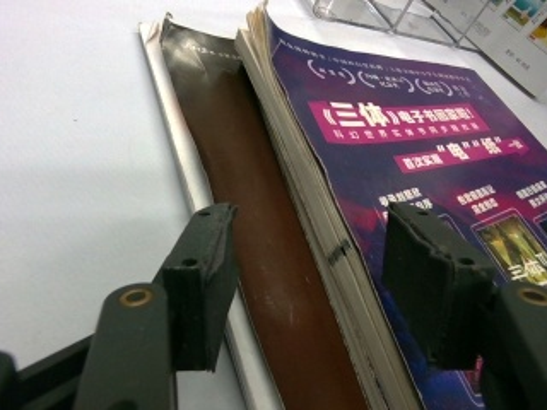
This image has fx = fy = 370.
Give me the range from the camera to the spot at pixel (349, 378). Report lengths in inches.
4.3 in
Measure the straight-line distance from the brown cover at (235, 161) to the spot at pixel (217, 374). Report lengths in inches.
3.0 in
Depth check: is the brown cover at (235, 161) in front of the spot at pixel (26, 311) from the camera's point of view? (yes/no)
No
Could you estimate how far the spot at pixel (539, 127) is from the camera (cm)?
29.1 cm
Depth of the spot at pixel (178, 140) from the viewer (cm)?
14.4 cm
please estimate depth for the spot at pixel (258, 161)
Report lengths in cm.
15.2 cm
